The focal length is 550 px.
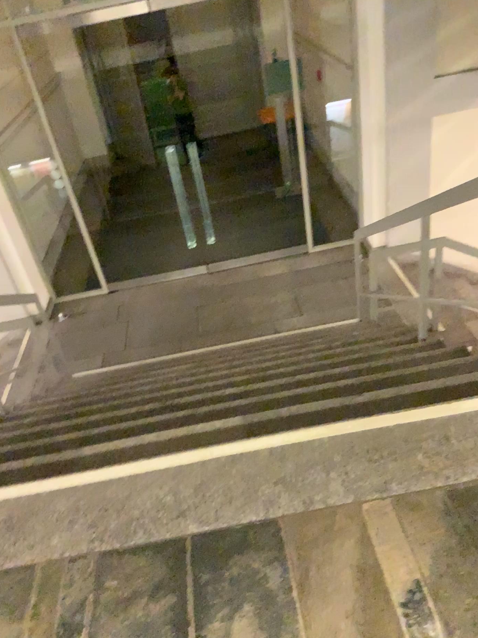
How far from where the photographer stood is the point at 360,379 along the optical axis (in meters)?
2.52

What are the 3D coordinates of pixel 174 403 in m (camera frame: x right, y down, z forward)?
(-0.34, 0.44, 2.87)

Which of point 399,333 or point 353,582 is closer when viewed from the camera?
point 353,582

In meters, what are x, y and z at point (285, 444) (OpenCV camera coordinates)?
(0.16, 0.42, 1.85)

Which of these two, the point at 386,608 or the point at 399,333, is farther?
the point at 399,333

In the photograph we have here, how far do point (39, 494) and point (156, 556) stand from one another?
19.6 inches

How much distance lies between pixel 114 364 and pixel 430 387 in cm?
309

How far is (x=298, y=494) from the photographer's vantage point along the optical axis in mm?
1677

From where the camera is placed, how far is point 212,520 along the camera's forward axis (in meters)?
1.65

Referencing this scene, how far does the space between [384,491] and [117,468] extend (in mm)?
883

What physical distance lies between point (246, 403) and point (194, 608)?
117 cm

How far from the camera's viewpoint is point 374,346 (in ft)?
10.9

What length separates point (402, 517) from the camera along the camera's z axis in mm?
1562

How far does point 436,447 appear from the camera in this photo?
174cm

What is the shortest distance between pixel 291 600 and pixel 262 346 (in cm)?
287

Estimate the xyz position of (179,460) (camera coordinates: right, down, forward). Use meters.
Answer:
(-0.20, 0.48, 1.87)

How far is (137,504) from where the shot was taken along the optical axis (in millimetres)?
1751

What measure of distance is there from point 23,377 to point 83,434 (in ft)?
8.49

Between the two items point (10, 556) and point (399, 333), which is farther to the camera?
point (399, 333)

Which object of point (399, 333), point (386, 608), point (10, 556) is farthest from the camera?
point (399, 333)

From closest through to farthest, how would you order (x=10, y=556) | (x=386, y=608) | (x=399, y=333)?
(x=386, y=608) < (x=10, y=556) < (x=399, y=333)

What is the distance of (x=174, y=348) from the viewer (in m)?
4.88

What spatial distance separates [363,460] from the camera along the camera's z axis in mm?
1749
